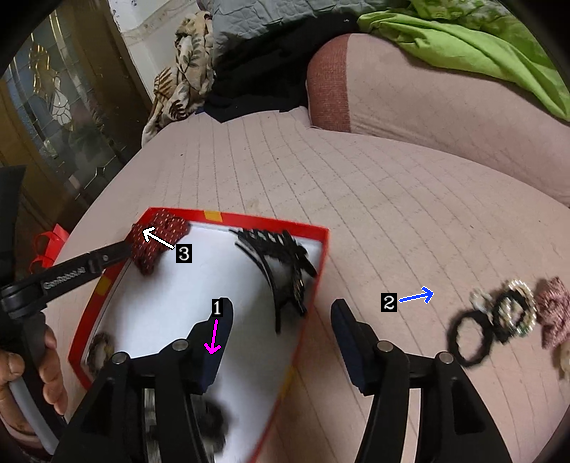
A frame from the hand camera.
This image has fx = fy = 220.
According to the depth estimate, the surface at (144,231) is 229 mm from the camera.
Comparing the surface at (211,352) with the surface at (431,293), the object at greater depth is the surface at (431,293).
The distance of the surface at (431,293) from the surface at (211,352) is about 192 mm.
